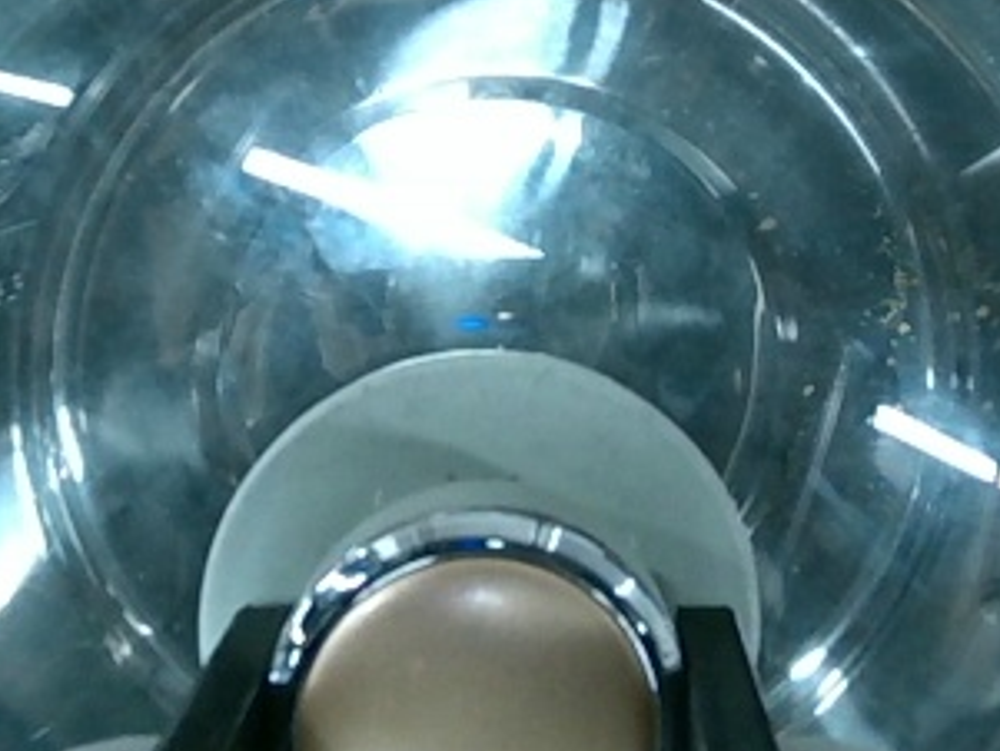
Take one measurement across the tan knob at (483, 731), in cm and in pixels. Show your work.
Physical span ≈ 3.8 cm
Endpoints: (294, 731), (659, 731)
Apparent span = 659 - 294 = 365 px
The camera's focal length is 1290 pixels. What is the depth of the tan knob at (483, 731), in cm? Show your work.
Distance = focal length × physical span / apparent span = 1290 × 3.8 / 365 = 13.4 cm
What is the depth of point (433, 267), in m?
0.239
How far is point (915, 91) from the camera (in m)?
0.210
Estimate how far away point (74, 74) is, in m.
0.203
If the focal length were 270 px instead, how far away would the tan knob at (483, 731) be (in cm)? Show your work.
Distance = focal length × physical span / apparent span = 270 × 3.8 / 365 = 2.8 cm
